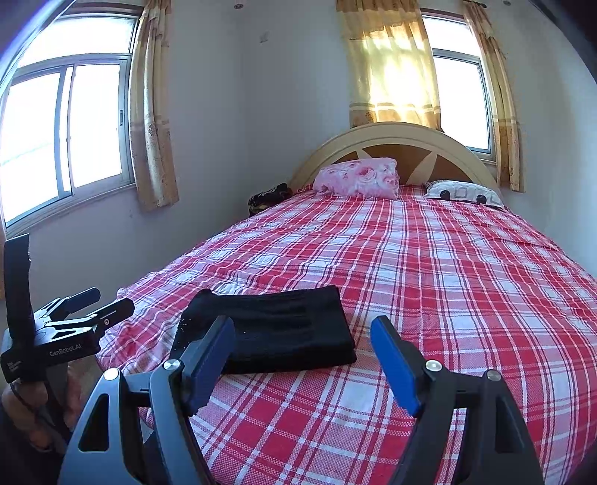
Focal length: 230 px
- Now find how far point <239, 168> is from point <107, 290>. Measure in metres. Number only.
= 1.61
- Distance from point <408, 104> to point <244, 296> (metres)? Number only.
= 1.89
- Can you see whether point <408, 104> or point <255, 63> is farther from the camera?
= point <255, 63>
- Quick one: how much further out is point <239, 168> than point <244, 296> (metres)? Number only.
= 1.66
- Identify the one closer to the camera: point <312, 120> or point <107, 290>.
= point <107, 290>
